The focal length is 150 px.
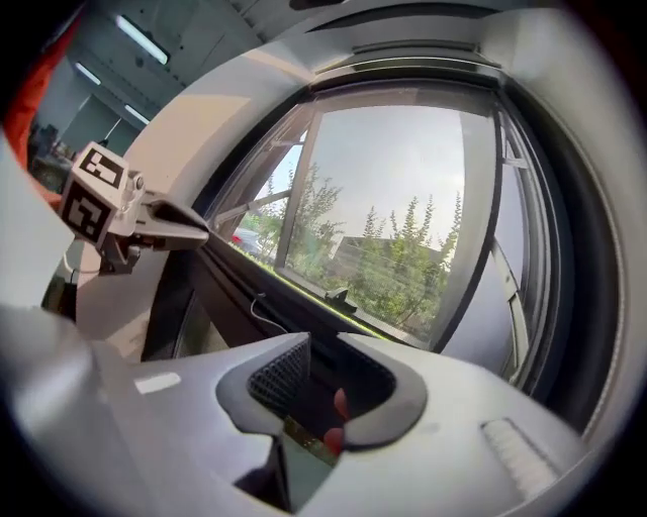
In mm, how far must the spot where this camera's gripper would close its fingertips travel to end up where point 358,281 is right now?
412

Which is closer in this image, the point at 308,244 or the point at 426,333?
the point at 426,333

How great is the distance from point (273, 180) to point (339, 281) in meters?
0.457

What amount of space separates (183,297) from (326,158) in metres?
0.726

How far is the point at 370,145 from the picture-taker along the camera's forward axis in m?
0.453

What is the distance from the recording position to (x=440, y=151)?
34.2cm

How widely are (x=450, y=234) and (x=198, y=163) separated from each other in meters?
0.726

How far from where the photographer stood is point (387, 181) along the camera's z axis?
43.7 cm

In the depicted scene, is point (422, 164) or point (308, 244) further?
point (308, 244)

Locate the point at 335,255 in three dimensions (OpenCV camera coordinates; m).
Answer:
(0.045, -0.012, 0.547)

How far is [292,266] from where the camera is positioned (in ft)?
2.211

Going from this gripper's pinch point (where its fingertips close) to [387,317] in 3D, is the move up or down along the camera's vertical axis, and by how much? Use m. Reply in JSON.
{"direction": "down", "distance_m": 0.134}

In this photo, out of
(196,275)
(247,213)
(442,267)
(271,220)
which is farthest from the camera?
(271,220)

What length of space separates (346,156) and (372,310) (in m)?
0.558

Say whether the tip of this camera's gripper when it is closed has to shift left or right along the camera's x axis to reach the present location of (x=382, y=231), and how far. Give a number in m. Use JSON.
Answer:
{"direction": "right", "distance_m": 0.194}

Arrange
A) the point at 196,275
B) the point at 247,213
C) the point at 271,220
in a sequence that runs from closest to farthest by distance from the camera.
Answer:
1. the point at 196,275
2. the point at 247,213
3. the point at 271,220

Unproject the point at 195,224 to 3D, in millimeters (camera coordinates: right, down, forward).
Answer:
(-186, -51, 184)

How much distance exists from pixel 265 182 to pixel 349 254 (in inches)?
15.94

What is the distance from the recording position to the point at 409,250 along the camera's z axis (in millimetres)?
415

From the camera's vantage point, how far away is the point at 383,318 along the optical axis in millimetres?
460

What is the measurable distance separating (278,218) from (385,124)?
55.4 centimetres

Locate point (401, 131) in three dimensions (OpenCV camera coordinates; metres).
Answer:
(0.265, -0.429, 0.392)

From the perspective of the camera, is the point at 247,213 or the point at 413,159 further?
the point at 247,213

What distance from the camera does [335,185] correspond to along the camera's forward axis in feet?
1.750

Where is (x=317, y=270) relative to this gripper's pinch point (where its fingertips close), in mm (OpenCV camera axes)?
(-11, -11, 489)

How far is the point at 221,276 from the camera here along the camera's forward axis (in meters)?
0.237

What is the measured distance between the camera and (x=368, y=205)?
18.75 inches
